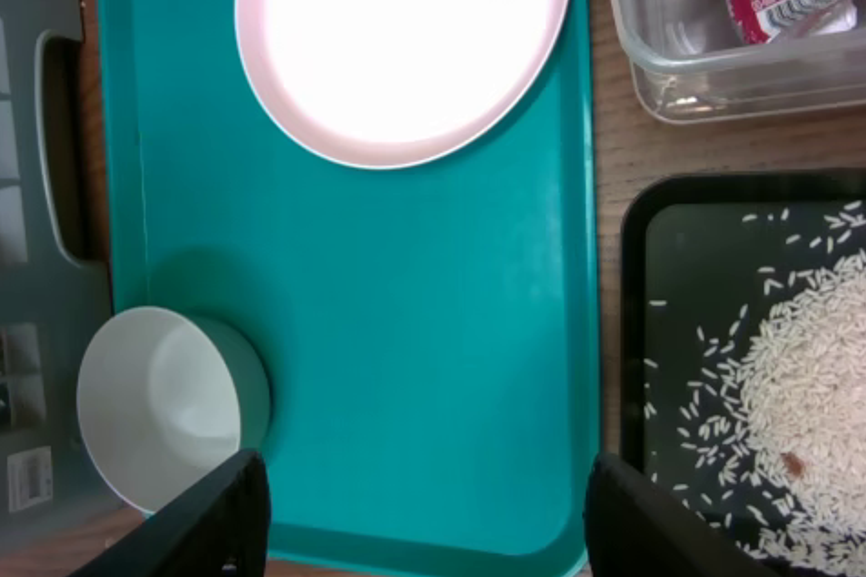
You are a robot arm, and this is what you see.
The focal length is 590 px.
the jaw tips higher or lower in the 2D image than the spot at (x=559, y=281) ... lower
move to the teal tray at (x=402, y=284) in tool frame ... left: 1.3 cm / down: 7.4 cm / forward: 22.2 cm
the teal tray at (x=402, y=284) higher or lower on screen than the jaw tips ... higher
